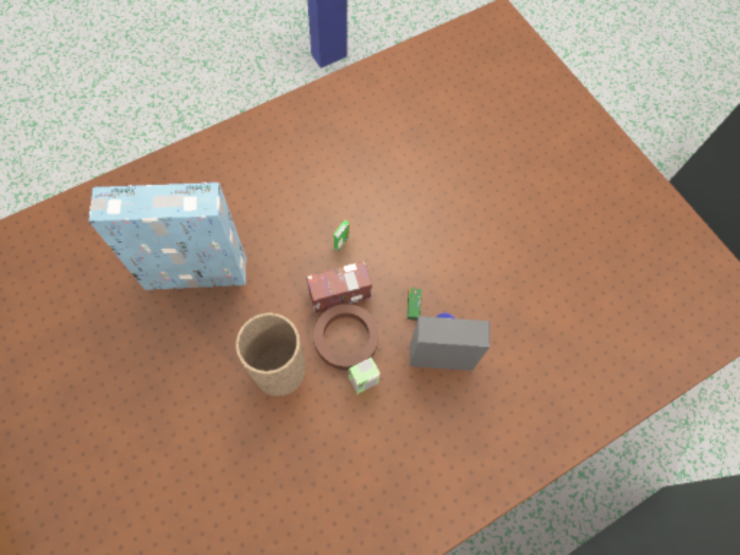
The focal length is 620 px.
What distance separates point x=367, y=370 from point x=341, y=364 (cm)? 6
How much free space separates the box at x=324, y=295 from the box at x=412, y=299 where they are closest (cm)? 6
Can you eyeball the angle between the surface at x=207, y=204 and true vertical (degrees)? 90
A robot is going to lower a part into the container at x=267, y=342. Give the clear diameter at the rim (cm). 8
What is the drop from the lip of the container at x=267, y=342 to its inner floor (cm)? 16
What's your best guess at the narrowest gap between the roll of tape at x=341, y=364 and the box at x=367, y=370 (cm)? 1
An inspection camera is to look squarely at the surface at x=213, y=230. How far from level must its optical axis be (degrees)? 0
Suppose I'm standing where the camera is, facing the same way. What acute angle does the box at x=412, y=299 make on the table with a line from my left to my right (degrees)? 85
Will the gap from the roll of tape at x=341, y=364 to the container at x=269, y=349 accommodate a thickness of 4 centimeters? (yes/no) no
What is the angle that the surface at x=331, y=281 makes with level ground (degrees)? 0
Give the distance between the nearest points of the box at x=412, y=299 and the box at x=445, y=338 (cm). 4
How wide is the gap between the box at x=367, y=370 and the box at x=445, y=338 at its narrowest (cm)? 6
